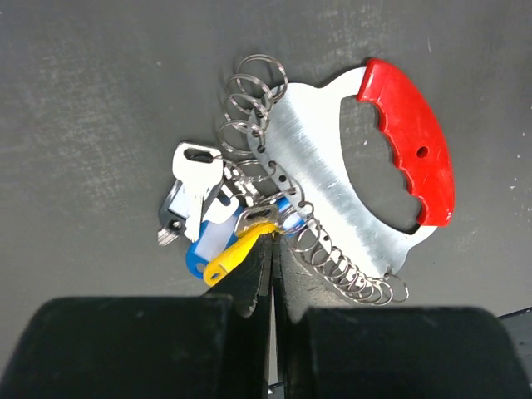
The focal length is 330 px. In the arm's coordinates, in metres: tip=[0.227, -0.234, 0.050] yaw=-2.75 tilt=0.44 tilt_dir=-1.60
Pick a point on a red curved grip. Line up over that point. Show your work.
Red curved grip: pixel (409, 124)
Going straight down, the gripper lands at: (263, 213)
Error right in the image ≈ 0.078 m
Error up in the image ≈ 0.043 m
Image right, in the arm's axes = (cos(yaw), sin(yaw)) = (cos(-2.75), sin(-2.75)) = (-0.924, -0.382)
Image up, in the arm's axes = (-sin(yaw), cos(yaw)) = (0.382, -0.924)
Move = error right × image right + error up × image up = 0.078 × (-0.924, -0.382) + 0.043 × (0.382, -0.924) = (-0.056, -0.070) m
Target = tip + move = (0.227, -0.234) + (-0.056, -0.070) = (0.171, -0.304) m
Length of the move = √((-0.056)² + (-0.070)²) = 0.090 m
Lined up before moving (within 0.02 m)? 0.090 ≥ 0.02, so no
